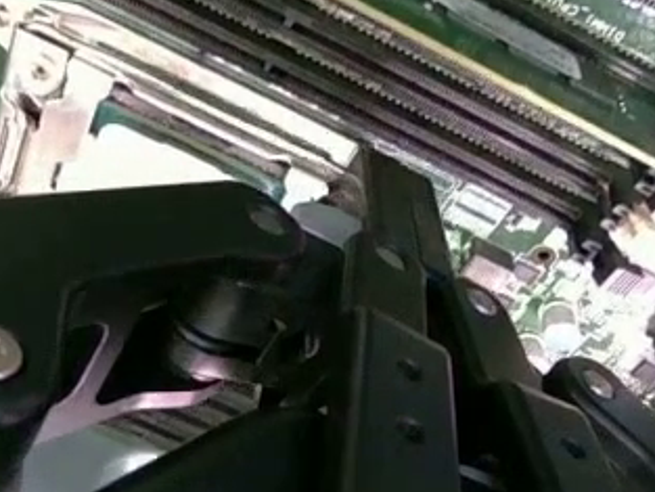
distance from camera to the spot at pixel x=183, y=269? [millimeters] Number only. 100
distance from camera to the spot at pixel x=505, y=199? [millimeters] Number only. 174
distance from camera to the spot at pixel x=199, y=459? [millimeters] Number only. 79
